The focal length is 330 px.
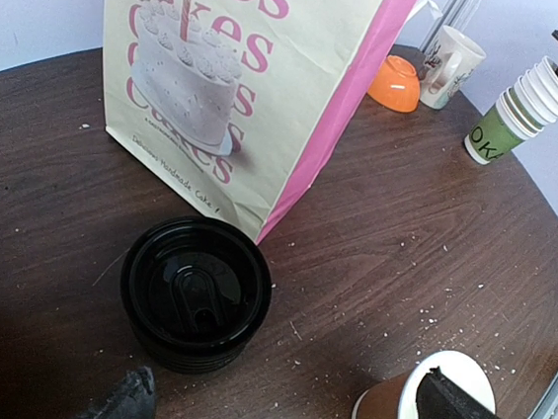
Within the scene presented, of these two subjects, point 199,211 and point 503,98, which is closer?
point 199,211

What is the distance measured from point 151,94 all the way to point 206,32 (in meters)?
0.099

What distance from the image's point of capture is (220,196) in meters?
0.270

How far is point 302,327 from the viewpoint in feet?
0.891

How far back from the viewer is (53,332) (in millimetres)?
210

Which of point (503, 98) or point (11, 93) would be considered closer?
point (11, 93)

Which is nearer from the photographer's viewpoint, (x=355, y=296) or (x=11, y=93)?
(x=355, y=296)

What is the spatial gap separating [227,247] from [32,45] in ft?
1.498

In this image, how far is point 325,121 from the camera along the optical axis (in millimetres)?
187

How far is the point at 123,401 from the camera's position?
0.073 meters

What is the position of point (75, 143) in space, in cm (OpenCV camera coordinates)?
(-22.0, -7.3, 31.0)

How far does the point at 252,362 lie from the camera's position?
0.244m

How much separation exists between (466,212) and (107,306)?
44.9cm

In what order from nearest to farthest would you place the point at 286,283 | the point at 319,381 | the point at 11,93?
the point at 319,381
the point at 286,283
the point at 11,93

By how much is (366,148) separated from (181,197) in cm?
25.0

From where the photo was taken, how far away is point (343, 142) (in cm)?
41.9

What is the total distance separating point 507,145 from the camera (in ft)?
1.480

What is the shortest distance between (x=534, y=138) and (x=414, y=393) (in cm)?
67.4

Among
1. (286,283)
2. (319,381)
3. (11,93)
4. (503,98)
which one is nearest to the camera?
(319,381)

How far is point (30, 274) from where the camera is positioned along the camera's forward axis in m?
0.227

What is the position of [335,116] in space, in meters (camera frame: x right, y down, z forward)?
(0.035, -0.059, 0.202)

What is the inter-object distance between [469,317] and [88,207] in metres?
0.418

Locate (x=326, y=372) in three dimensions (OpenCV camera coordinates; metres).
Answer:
(0.040, 0.136, 0.254)
